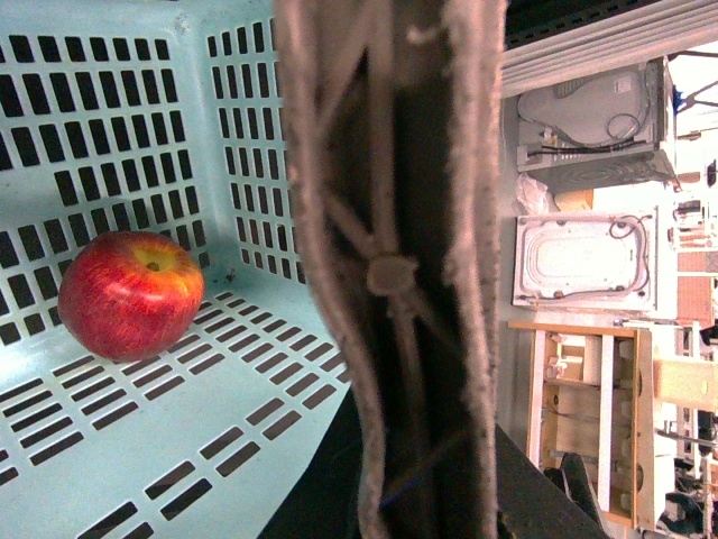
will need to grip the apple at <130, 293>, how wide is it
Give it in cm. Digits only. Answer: 7.2
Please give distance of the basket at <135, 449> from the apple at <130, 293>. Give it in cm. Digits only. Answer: 8.2
